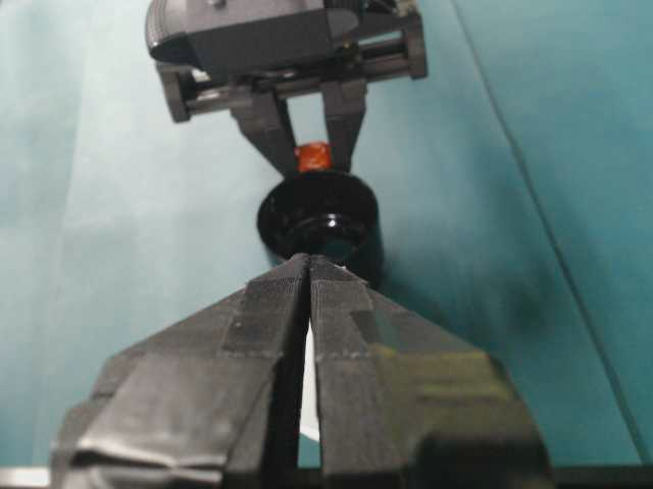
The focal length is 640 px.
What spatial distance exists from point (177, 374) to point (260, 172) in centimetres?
43.2

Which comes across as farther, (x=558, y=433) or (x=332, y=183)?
(x=332, y=183)

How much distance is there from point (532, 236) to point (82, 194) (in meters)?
0.338

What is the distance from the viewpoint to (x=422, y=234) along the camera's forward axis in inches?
16.98

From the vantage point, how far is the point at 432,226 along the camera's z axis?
0.435m

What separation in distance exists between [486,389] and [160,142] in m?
0.500

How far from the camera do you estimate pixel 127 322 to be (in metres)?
0.419

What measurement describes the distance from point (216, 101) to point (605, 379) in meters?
0.267

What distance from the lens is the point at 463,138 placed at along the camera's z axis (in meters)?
0.481

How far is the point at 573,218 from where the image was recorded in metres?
0.424

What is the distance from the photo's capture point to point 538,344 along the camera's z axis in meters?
0.374

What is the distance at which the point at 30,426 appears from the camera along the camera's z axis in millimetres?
383

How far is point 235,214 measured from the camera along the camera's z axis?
0.463 metres

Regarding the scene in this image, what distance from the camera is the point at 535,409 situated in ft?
1.154

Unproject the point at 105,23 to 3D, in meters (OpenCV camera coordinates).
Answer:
(-0.236, -0.254, 0.637)

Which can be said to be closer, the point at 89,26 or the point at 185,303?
the point at 185,303

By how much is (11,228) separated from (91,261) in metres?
0.083

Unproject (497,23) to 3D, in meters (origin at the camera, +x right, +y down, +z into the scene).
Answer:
(0.139, -0.222, 0.558)

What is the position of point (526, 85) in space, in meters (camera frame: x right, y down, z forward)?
(0.150, -0.152, 0.507)

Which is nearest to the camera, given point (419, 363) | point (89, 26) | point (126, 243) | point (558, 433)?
point (419, 363)

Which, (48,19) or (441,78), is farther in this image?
(48,19)

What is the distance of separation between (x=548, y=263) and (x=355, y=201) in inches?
5.09

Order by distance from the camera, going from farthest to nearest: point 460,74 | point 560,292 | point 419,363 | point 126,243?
point 460,74
point 126,243
point 560,292
point 419,363
